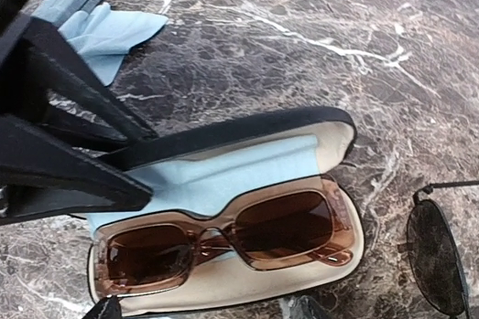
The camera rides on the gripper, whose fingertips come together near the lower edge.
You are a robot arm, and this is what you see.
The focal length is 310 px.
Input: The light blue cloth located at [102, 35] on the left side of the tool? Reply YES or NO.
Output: YES
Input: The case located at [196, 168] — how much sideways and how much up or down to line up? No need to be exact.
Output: 0 cm to the left, 2 cm up
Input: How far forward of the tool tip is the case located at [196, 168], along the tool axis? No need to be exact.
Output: 7 cm
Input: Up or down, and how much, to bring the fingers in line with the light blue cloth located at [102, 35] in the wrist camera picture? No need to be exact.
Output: 7 cm up
